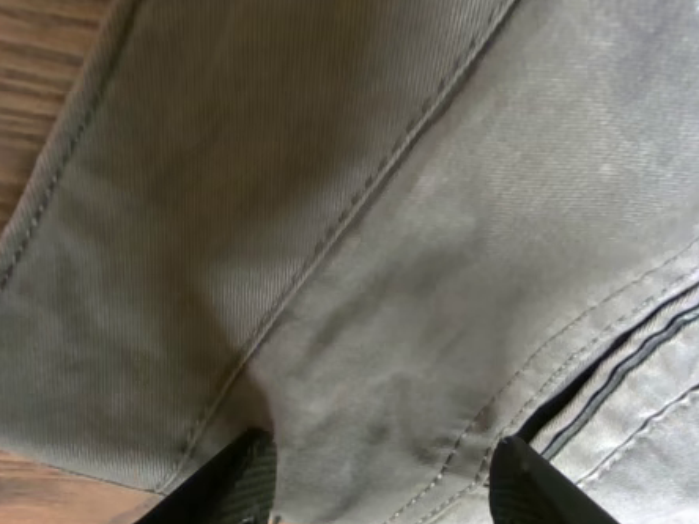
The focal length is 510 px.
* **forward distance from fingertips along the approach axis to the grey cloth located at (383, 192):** 1.6 cm
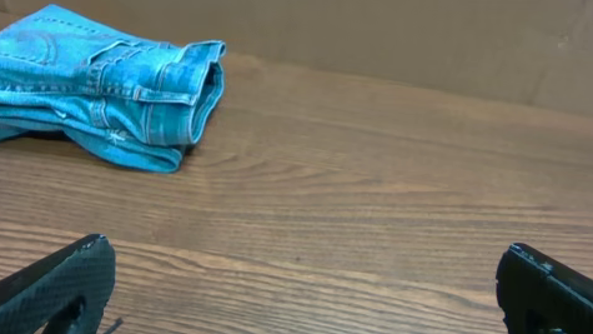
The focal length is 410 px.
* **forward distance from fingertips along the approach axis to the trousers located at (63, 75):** 25.8 cm
